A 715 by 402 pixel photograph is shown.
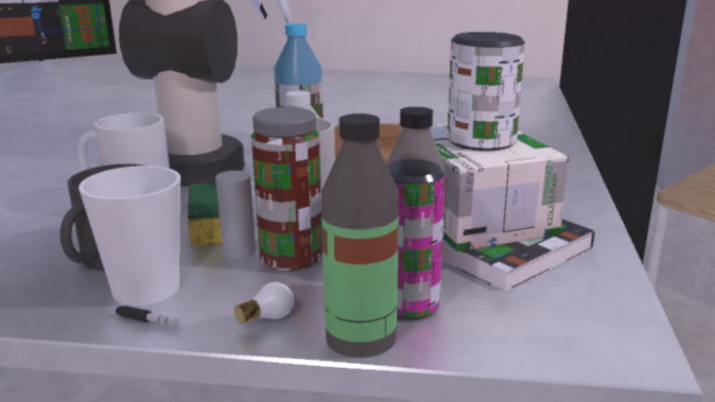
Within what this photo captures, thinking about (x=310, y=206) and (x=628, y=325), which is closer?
(x=628, y=325)

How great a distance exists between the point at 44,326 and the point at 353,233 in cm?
29.3

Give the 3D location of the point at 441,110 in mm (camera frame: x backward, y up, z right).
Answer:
(-1283, 167, 157)

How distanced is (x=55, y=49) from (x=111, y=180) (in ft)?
1.429

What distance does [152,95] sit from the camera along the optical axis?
4.569ft

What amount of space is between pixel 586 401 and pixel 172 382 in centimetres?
154.7

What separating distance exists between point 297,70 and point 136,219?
417mm

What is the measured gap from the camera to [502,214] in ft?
2.246

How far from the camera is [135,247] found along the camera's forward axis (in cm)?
61.1

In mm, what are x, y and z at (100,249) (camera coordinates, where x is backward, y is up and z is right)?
(-626, -43, -226)

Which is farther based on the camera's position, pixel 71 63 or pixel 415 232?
pixel 71 63

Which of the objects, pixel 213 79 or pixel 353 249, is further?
pixel 213 79

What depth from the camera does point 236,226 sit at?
711mm

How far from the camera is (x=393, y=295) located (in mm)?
551

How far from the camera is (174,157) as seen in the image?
3.029 ft

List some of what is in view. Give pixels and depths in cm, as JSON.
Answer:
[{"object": "can", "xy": [485, 90], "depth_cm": 67.6}, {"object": "plug", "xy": [144, 315], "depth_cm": 60.7}, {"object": "box", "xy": [501, 192], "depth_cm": 67.5}, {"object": "jar", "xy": [288, 188], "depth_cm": 65.8}]

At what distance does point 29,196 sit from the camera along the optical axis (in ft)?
2.930

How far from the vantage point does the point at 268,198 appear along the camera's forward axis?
2.184 ft
